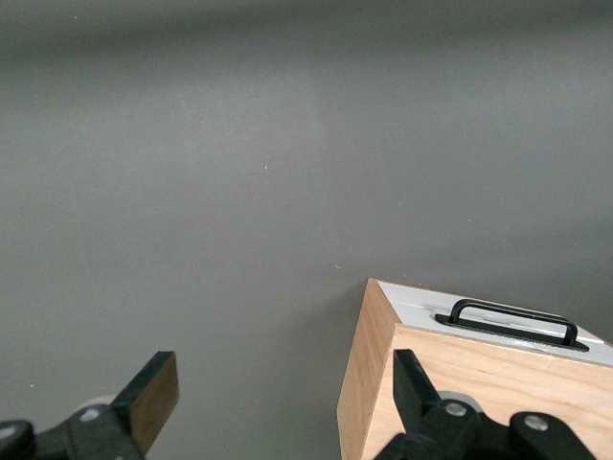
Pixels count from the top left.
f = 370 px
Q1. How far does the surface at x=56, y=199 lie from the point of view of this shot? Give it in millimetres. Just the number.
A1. 620

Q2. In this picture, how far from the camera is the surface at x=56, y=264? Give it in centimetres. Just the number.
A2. 63.7

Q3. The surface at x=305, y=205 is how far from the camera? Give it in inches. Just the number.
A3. 24.4

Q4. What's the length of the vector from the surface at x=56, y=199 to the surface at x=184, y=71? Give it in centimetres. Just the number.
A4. 30.5

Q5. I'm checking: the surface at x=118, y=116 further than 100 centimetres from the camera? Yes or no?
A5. No.

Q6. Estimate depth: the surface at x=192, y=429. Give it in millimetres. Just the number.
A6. 682

